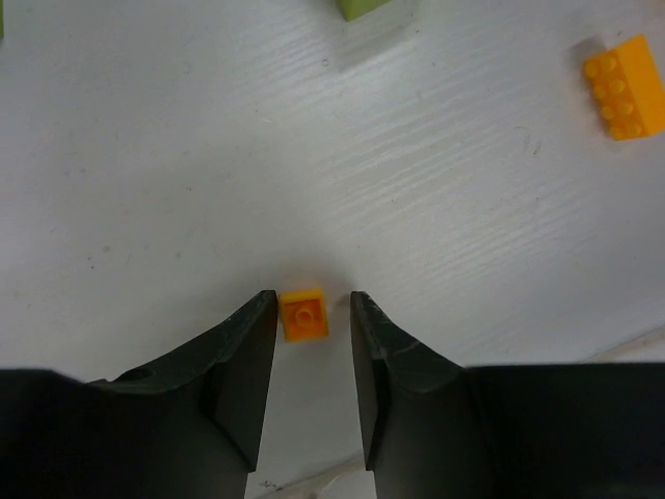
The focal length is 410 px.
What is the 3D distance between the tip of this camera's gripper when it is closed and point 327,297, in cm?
0.6

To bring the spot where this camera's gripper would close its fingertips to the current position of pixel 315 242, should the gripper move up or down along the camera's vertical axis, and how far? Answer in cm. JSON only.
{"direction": "up", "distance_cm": 2.1}

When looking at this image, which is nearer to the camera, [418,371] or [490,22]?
[418,371]

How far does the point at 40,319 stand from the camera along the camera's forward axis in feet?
0.491

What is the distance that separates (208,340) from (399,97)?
0.104 m

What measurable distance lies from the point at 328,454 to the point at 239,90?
0.145m

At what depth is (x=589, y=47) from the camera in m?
0.144

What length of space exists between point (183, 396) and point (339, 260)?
96mm

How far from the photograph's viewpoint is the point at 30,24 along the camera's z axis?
13.2 cm

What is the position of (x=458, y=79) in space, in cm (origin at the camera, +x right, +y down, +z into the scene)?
(4.4, -6.2, 14.3)

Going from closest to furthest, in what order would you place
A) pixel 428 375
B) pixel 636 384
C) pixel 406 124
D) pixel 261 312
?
pixel 636 384, pixel 428 375, pixel 261 312, pixel 406 124

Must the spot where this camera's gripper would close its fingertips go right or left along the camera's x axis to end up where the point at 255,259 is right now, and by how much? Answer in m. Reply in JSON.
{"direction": "left", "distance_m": 0.024}

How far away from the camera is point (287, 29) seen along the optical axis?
0.448 ft

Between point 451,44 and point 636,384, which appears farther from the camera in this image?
point 451,44

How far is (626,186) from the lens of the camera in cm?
15.4

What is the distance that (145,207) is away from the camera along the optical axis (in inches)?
5.69

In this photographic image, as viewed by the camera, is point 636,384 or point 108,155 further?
point 108,155

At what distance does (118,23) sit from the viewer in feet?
0.437

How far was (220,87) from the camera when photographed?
0.139 meters

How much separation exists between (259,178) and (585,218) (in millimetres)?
125

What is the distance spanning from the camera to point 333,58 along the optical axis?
13.9 cm

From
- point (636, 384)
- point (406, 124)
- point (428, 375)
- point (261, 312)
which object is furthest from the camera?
point (406, 124)

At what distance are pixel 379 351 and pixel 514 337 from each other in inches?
3.80

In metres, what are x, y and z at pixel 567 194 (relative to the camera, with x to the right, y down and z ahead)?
(0.088, -0.023, 0.153)

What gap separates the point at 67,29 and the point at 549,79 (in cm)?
16.6

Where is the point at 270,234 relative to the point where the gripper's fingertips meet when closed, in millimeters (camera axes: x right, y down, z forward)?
(-18, -24, 0)

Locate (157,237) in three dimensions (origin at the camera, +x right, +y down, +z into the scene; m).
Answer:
(-0.064, -0.006, 0.147)
